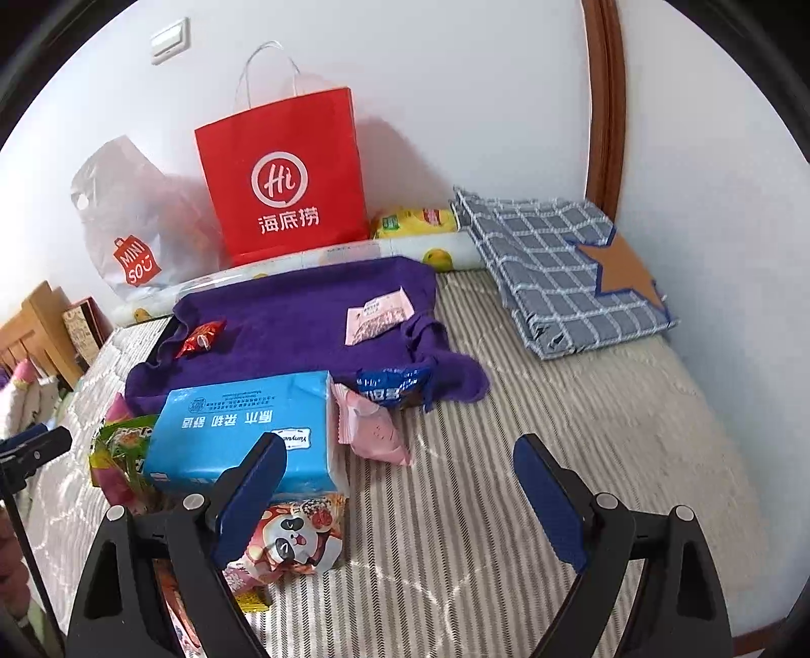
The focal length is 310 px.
**Question:** If the centre marker had to be moved to sit on the blue tissue pack, should the marker go right or left?
A) left
B) right
**Answer:** A

**Question:** After a left-right flip of the picture, where would the dark blue packet seen at (393, 386) sit relative to the blue tissue pack: right or left?
A) right
B) left
**Answer:** B

**Question:** If my eyes are on the dark blue packet seen at (393, 386) and I'm where the camera is, should I glance left or right to spot the red snack?
A) right
B) left
**Answer:** B

**Question:** From the camera's view, a person staring at the red snack hears 'look at the pink sachet seen at (377, 314)'. Which way do they turn, left or right?
A) right
B) left
**Answer:** A

**Question:** If the camera may only move in a straight line, which of the blue tissue pack or the red snack is the shorter trip to bump?
A) the blue tissue pack
B) the red snack
**Answer:** A

